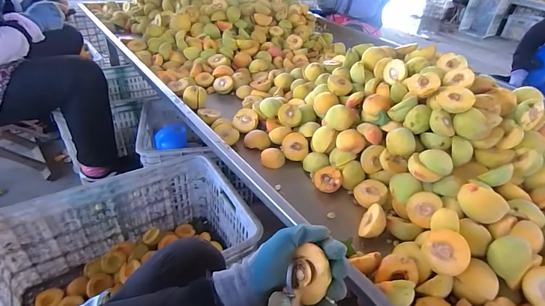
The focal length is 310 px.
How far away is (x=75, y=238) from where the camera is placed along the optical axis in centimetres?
85.7

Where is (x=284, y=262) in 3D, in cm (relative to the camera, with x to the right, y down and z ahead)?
(1.5, 12.6, 36.3)

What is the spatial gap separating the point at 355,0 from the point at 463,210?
1634 millimetres

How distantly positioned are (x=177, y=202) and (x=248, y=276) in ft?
2.214

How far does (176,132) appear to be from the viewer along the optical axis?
3.466ft

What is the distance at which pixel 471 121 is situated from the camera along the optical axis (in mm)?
536

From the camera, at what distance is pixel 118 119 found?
122.8cm

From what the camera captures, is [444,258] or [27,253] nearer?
[444,258]

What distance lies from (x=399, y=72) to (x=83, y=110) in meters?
0.945

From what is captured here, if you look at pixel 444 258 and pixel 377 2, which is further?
pixel 377 2

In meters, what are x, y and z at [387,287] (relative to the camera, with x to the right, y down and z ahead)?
(0.158, 0.184, 0.417)

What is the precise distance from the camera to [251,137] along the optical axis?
746 mm

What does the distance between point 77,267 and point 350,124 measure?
2.748 ft

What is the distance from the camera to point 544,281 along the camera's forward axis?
401mm

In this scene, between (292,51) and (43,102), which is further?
(292,51)

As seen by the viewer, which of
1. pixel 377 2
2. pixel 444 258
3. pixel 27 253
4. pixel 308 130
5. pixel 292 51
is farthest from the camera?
pixel 377 2

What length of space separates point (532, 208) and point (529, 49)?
1.135m

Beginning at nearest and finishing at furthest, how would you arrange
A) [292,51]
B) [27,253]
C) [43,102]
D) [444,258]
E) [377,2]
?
[444,258]
[27,253]
[43,102]
[292,51]
[377,2]

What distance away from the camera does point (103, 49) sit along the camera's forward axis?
6.224 ft

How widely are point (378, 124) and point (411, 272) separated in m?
0.306

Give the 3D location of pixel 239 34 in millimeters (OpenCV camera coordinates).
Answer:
(-124, -470, 1224)

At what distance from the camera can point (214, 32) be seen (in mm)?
1182

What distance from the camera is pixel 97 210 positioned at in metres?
0.834
